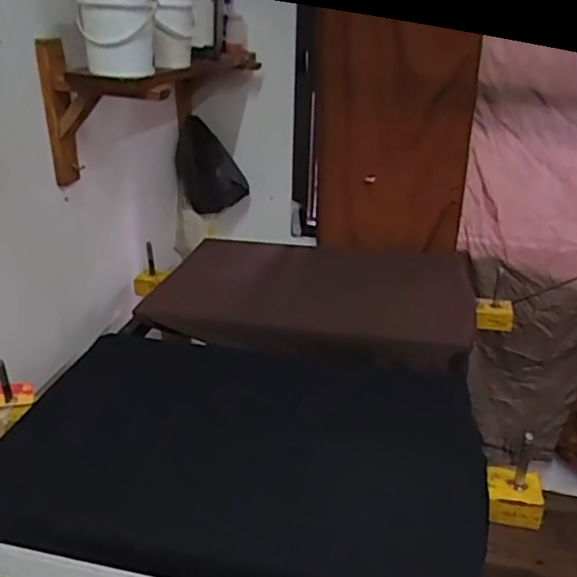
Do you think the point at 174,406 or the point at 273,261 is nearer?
the point at 174,406

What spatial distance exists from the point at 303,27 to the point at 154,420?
914mm

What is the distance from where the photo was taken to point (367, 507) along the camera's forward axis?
34.36 inches

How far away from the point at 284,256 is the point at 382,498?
624 millimetres

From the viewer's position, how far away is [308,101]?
145.0cm

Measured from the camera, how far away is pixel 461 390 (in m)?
0.985

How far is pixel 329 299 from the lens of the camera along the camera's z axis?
1394 mm

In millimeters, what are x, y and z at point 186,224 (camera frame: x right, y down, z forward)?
(-271, -170, 1587)

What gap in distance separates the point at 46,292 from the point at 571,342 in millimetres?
1333

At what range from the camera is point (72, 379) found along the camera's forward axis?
0.921 meters

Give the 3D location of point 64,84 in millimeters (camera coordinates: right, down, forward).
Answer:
(-376, -341, 1005)

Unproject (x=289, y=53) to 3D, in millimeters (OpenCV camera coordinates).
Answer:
(3, -555, 1419)

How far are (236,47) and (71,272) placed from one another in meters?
0.659

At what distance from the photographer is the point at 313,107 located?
4.779 ft

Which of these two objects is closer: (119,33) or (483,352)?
(119,33)

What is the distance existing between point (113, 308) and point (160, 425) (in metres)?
0.416

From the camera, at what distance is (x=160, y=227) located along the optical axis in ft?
5.132

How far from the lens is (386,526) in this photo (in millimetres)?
869

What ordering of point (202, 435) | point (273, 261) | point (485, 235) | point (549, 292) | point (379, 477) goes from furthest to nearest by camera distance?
point (485, 235), point (549, 292), point (273, 261), point (202, 435), point (379, 477)

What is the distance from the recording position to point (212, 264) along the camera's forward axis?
1439mm

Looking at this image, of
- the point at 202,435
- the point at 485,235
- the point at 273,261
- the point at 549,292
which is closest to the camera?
the point at 202,435

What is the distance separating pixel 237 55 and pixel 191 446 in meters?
0.946

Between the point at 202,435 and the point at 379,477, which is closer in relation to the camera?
the point at 379,477
